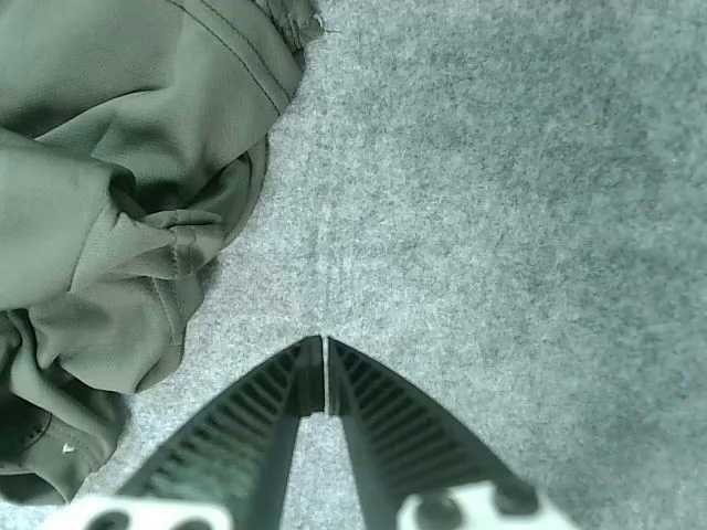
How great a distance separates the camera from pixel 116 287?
0.18 metres

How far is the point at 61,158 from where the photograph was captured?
6.08 inches

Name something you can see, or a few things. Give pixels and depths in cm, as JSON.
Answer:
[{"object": "crumpled olive-green shirt", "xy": [112, 166], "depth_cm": 15.7}]

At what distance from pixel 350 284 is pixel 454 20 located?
108 mm

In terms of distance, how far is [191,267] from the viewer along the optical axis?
177mm

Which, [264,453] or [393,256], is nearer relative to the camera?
[264,453]

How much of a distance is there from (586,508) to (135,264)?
0.23 metres

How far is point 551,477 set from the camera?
23.9 cm

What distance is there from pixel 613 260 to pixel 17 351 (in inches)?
9.41

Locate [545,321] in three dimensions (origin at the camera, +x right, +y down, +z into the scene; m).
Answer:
(0.089, 0.027, 0.223)

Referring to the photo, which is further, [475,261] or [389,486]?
[475,261]

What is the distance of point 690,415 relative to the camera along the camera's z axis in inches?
9.38

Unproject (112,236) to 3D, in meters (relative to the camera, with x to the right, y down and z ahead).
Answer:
(-0.071, -0.007, 0.154)

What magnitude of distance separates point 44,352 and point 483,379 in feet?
0.59

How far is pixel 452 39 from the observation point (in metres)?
0.18

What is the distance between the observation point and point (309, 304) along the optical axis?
21.8 centimetres

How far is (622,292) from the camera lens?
8.57 inches
